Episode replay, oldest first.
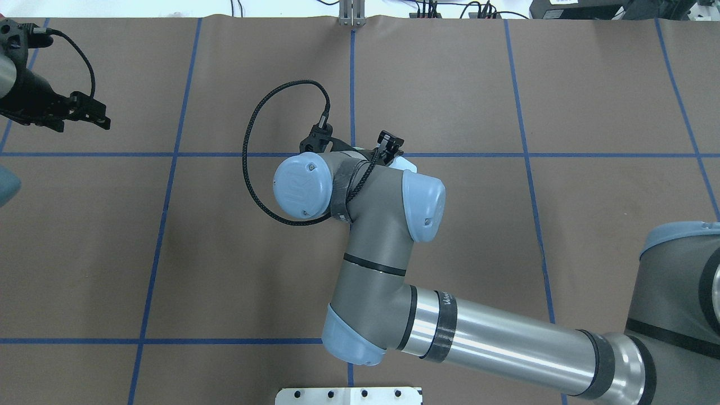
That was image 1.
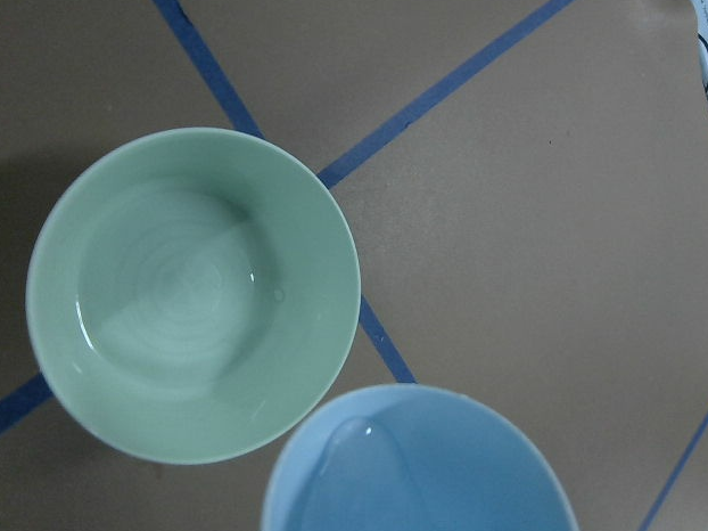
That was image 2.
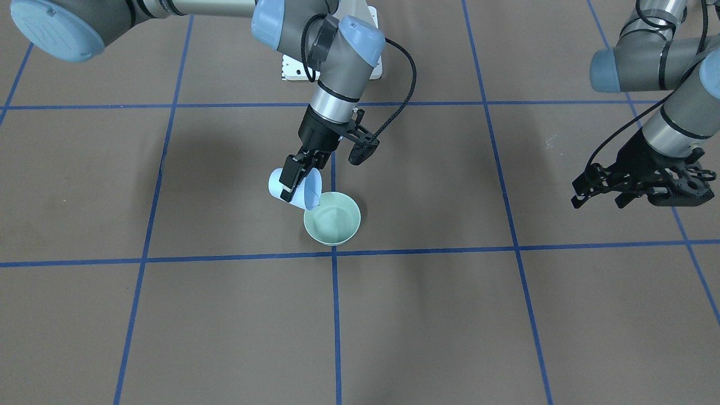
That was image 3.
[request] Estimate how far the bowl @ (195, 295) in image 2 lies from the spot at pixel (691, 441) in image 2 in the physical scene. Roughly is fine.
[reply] about 18 inches
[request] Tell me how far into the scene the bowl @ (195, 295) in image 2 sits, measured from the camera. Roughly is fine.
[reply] about 9 inches
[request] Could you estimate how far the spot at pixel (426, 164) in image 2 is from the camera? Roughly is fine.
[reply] about 12 inches
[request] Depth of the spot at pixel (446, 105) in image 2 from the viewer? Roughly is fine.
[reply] about 12 inches
